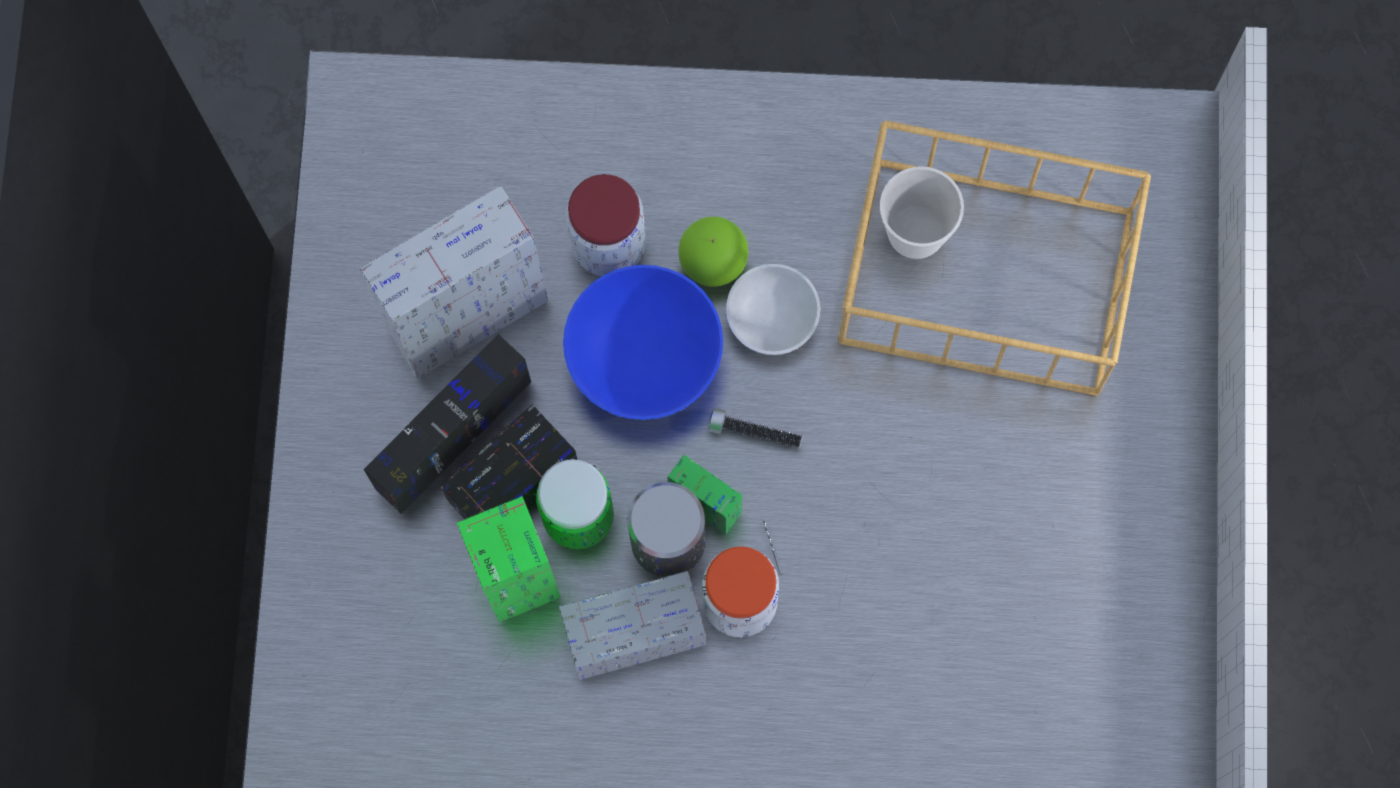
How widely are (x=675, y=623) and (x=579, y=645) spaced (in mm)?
94

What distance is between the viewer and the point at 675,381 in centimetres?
270.1

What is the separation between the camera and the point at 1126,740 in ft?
8.575

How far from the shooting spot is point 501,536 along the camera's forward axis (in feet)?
8.124

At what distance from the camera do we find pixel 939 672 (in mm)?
2632

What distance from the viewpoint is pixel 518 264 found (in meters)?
2.569

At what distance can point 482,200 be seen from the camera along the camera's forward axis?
2532 mm

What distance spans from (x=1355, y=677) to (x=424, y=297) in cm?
145.5

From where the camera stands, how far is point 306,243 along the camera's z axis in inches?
108.15

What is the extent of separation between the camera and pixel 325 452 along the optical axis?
2.693m

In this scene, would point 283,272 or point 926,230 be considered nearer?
point 926,230

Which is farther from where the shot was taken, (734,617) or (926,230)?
(926,230)

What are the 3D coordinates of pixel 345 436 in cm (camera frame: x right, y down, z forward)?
(-35.6, 4.3, 269.7)

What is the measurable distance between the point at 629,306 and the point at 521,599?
1.078 feet

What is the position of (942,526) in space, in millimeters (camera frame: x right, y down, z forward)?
(241, 132, 2668)

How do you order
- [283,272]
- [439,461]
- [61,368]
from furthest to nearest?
[283,272]
[439,461]
[61,368]

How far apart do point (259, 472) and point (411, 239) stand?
3.305ft
